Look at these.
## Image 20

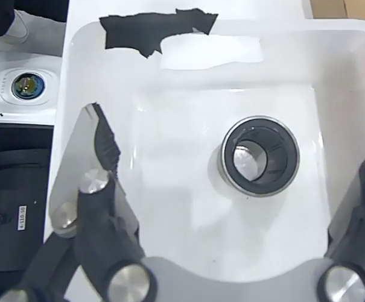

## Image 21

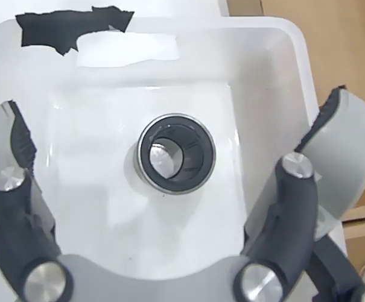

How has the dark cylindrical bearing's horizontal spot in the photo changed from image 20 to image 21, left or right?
left
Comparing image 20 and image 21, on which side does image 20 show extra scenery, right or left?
left
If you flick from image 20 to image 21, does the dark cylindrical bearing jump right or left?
left
